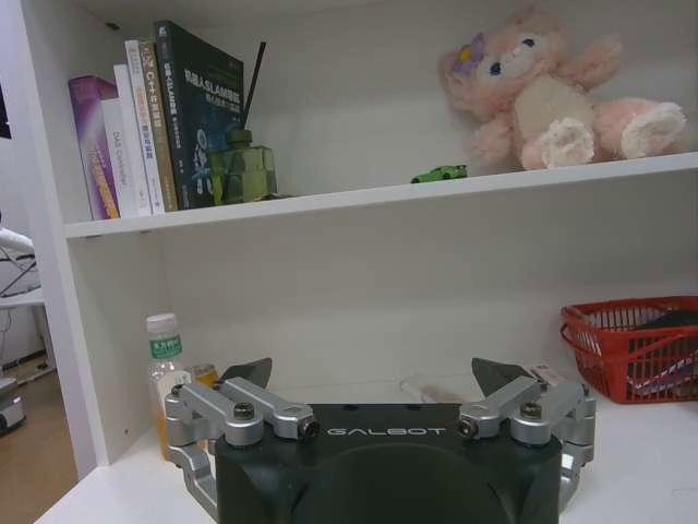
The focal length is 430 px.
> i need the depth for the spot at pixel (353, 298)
around 795 millimeters
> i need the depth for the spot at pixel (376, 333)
around 800 millimeters
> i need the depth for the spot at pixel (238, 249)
around 800 millimeters
